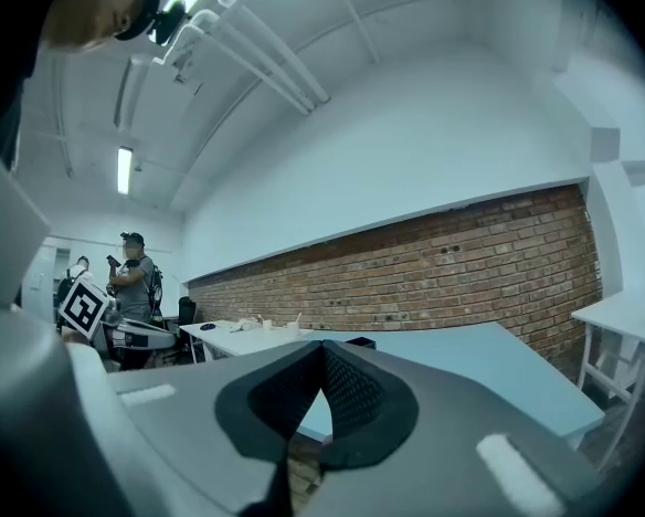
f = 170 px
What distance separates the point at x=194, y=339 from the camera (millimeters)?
1727 millimeters
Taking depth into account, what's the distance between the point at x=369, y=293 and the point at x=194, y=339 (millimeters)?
2228 millimeters
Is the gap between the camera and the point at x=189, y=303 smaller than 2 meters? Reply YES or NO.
NO
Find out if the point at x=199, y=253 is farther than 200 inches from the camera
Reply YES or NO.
NO
